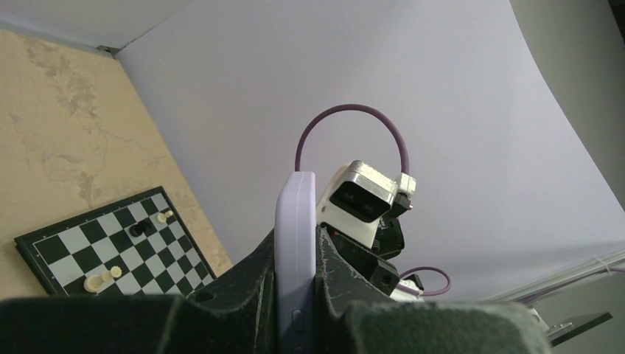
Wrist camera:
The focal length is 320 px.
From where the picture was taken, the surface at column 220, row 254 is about 0.839 m away.
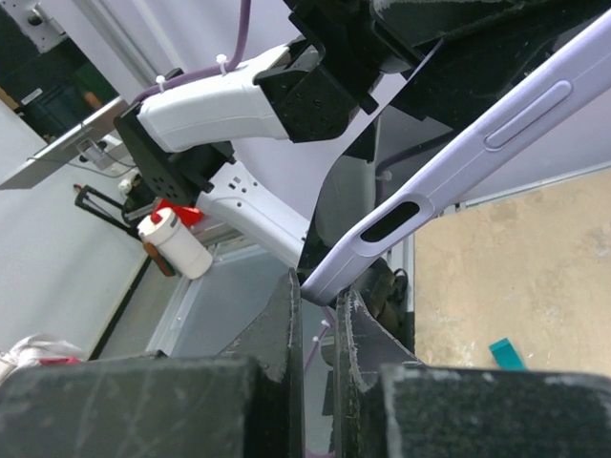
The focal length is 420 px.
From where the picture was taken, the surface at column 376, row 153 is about 0.135 m away.
